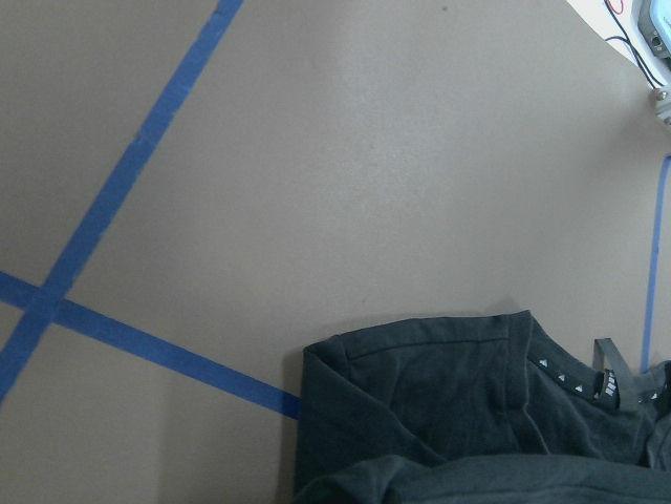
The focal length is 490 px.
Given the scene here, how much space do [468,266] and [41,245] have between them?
0.766ft

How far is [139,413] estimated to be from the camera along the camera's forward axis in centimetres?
20.1

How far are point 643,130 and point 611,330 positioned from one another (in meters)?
0.206

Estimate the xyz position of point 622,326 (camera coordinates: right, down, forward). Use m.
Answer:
(0.226, 0.056, 0.384)

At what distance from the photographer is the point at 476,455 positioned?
10.97 inches

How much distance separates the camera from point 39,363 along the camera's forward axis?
18.7 cm

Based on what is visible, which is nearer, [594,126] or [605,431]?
[605,431]

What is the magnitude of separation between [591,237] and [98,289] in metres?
0.352

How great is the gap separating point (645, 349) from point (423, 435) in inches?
9.59

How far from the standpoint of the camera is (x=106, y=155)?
21.2 cm

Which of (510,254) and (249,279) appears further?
(510,254)

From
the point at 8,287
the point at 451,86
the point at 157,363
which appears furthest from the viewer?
the point at 451,86

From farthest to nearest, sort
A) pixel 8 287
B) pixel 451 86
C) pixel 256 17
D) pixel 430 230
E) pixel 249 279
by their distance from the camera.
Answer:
pixel 451 86, pixel 430 230, pixel 256 17, pixel 249 279, pixel 8 287

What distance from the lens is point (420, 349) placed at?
276 mm

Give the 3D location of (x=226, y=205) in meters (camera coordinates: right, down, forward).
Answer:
(-0.053, -0.024, 0.236)

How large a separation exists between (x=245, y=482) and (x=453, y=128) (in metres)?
0.246

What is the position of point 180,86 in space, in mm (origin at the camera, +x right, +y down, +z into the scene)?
(-75, -81, 235)

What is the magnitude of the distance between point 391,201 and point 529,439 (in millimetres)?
172

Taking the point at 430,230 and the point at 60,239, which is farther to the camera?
the point at 430,230

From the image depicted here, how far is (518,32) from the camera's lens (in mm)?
383

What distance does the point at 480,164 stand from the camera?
334 millimetres

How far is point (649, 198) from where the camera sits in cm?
44.0

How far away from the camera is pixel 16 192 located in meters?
0.193
